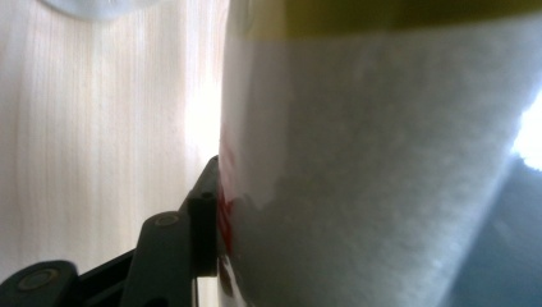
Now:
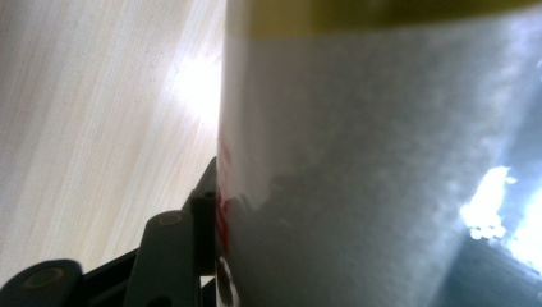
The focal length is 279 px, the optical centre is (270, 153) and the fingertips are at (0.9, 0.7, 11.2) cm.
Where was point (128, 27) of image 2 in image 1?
[140, 94]
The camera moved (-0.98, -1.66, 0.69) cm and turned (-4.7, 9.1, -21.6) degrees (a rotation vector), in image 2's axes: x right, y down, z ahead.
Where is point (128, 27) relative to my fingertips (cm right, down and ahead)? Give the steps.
Same point in image 1: (140, 94)
Lens distortion: small
Corrected for the turn = (140, 94) rotated by (4.7, -9.1, 21.6) degrees = (118, 6)
Disparity in y = 6 - 27 = -21 px
Pixels from centre = 6 - 153 = -147 px
Depth = (focal length * move down - pixels from centre * move ahead) / disparity = (279 * (-1.66) - (-147) * 0.69) / (-21) = (-463.14 - (-101.43)) / (-21) = -361.71 / (-21) = 17.2 cm
Right of the camera = (x - centre x) * depth / focal length = (128 - 270) * 17.2 / 279 = -8.8 cm
Down from the camera = (y - centre y) * depth / focal length = (27 - 153) * 17.2 / 279 = -7.8 cm
From the fingertips = (right, down, depth) - fingertips = (-8.8, -7.8, 17.2) - (0.9, 0.7, 11.2) = (-9.7, -8.5, 6.0) cm
Would the fingertips close on that exact spot? no
